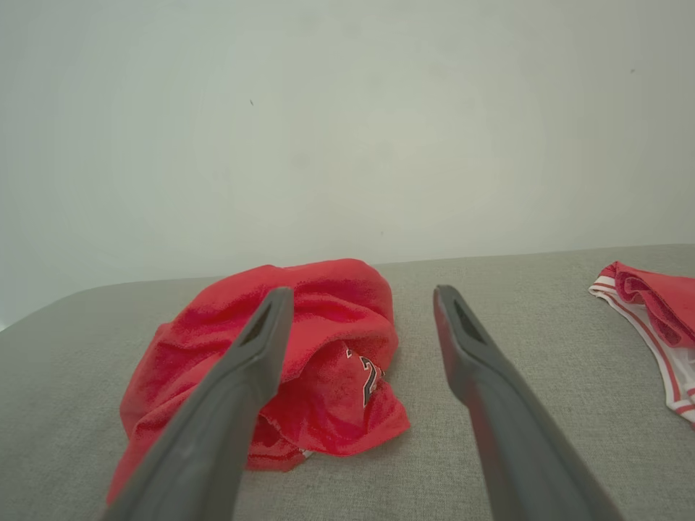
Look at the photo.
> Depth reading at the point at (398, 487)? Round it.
8 inches
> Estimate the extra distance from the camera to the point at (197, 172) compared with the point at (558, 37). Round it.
9 inches
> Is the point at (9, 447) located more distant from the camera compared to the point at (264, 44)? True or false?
False
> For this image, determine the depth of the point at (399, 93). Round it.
22 inches
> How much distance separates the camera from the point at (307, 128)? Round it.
24 inches
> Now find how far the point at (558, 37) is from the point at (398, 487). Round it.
22 inches
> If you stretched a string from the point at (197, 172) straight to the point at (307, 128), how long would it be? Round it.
9 inches
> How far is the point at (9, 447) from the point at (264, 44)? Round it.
23 inches
